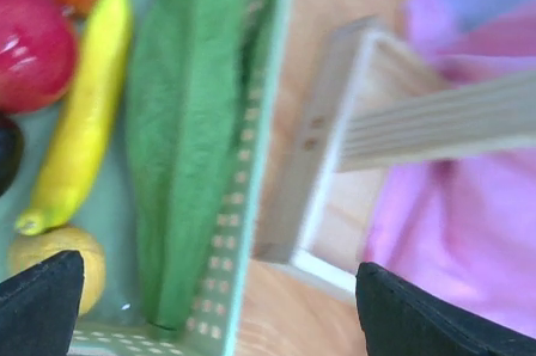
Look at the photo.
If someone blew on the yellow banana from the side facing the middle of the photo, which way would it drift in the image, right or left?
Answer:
left
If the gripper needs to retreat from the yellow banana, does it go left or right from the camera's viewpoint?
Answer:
right
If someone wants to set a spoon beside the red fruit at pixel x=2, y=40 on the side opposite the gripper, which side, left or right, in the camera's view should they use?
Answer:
left
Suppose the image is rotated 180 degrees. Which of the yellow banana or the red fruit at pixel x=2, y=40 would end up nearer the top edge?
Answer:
the yellow banana
